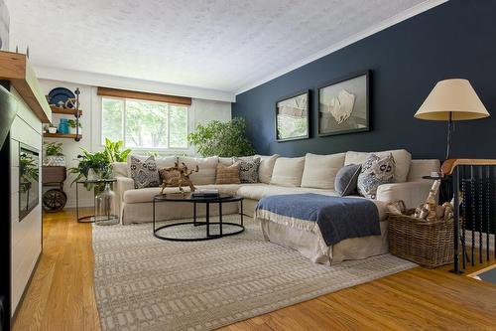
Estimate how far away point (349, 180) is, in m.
2.936
